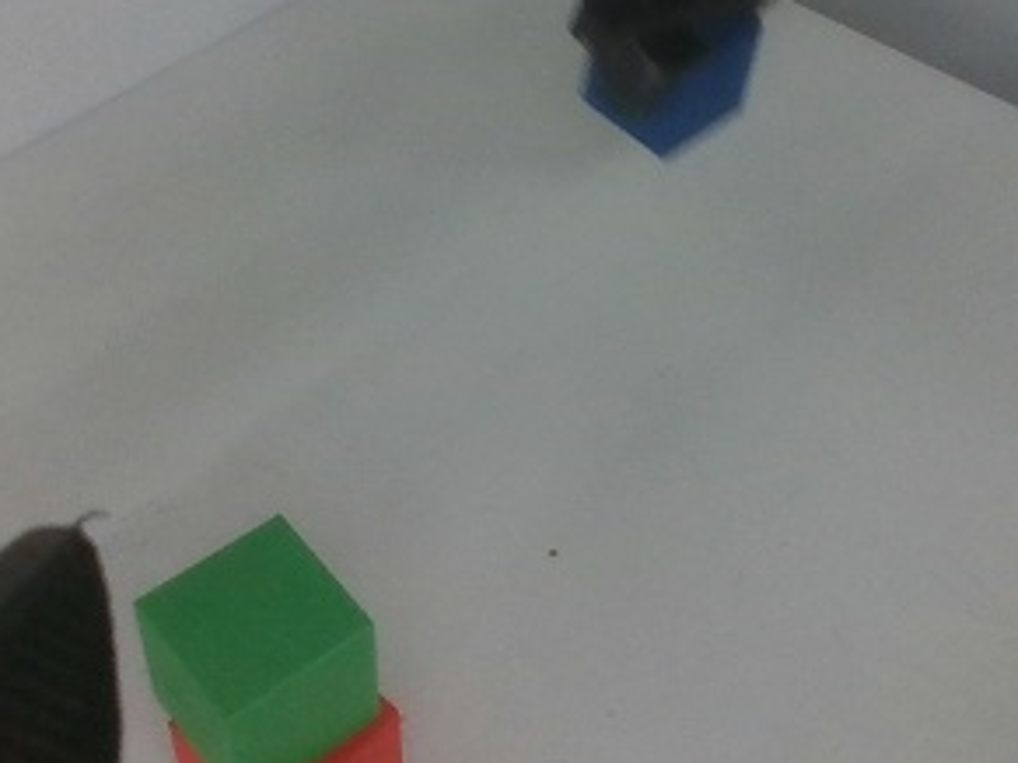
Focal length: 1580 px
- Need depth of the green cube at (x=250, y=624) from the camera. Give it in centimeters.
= 44.9
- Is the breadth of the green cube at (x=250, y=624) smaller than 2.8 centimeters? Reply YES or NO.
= NO.
